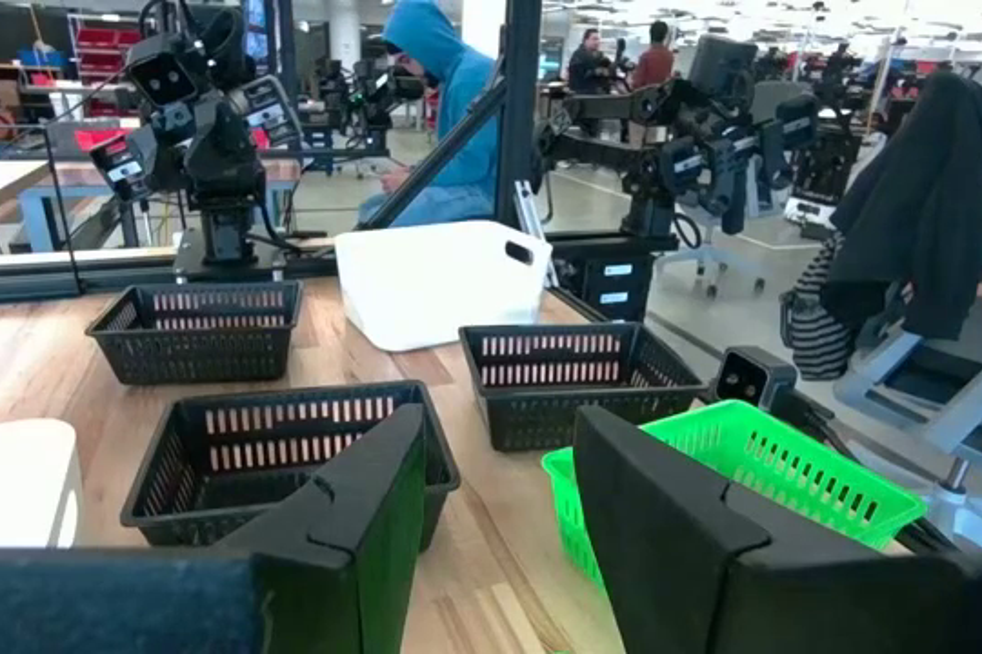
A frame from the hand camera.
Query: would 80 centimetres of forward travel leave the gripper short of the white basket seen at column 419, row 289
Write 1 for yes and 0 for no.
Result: 0
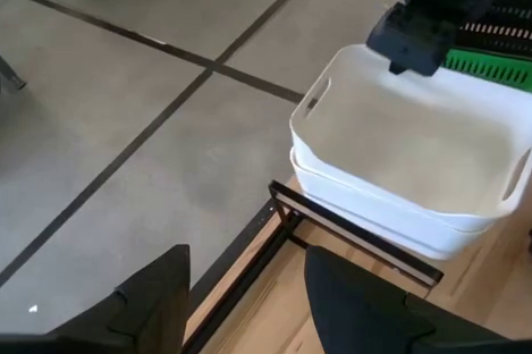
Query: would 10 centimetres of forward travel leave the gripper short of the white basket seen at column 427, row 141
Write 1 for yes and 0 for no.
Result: 1
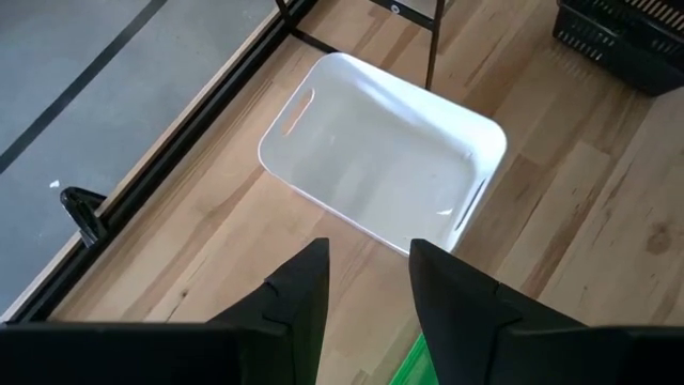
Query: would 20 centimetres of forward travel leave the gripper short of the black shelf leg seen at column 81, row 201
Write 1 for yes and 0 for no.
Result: 1
